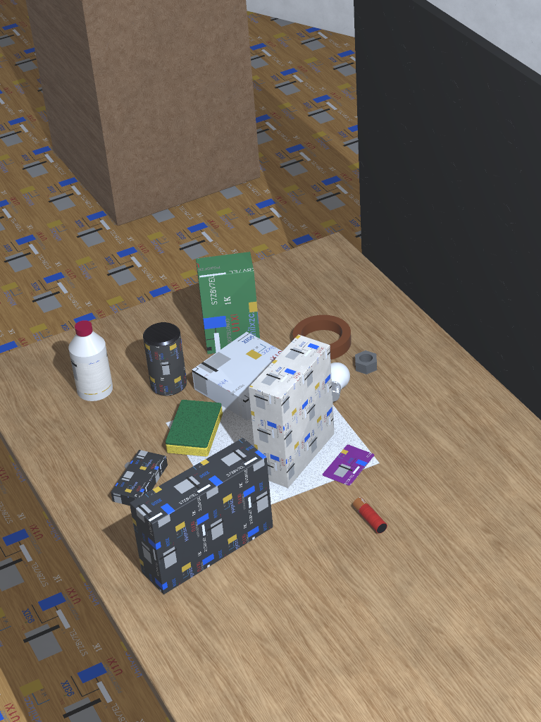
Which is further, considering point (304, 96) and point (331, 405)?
point (304, 96)

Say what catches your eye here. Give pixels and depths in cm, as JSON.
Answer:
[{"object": "battery", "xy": [370, 515], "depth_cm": 231.5}]

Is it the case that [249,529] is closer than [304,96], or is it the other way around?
[249,529]

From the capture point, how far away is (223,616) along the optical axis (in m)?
2.20

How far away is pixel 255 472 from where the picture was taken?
7.341 feet

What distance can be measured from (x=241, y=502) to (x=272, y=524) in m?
0.10

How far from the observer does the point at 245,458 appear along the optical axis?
2.24 metres

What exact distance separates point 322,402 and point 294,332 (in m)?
0.30

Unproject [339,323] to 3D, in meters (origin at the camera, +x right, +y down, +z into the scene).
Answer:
(0.128, -0.070, 2.700)

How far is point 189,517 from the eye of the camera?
2189 mm

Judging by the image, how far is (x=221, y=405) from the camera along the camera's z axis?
8.334 feet

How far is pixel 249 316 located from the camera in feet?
8.69

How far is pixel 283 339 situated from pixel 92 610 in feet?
2.72

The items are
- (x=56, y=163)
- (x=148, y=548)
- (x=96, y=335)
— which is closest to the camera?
(x=148, y=548)

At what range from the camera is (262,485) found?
2.27 metres

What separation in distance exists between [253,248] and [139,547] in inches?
80.01

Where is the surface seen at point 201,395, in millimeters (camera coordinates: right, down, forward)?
(-123, 62, 2602)

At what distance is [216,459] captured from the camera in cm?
224.0
